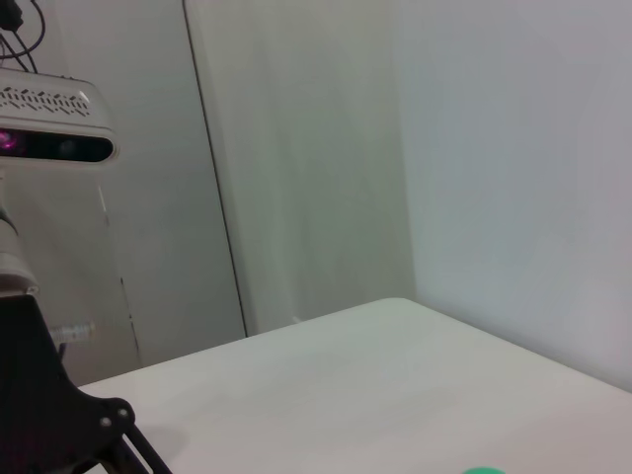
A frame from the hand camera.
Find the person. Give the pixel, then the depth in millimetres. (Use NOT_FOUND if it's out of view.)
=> NOT_FOUND
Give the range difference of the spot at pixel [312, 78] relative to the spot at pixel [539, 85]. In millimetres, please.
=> It's 511 millimeters deeper.
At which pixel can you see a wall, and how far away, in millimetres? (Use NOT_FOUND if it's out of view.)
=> [494, 148], 606 millimeters
